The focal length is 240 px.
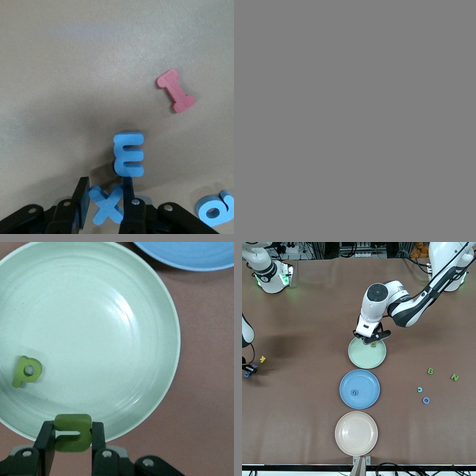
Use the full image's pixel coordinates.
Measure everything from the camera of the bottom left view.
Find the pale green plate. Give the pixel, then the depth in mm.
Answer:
(136, 293), 234 mm

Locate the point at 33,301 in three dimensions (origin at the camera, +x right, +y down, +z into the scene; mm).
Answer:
(-79, -55, 219)

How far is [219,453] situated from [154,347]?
165mm

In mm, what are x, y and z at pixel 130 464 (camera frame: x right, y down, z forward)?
(6, 52, 122)

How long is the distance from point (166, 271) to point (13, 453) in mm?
211

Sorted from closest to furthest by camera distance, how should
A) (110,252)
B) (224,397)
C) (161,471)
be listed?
(161,471) → (110,252) → (224,397)

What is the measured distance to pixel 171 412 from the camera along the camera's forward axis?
0.283 metres

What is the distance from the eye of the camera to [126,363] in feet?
0.829

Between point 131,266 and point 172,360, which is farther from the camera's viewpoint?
point 172,360

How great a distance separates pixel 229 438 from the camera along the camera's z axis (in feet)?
1.008

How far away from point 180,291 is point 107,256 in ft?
0.284

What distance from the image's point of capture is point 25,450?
0.386ft

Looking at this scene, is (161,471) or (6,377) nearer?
(161,471)

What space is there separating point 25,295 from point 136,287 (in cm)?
10.5

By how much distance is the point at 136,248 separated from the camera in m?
0.233

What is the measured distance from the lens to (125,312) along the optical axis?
240 mm

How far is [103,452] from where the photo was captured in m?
0.121

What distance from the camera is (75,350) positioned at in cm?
23.9
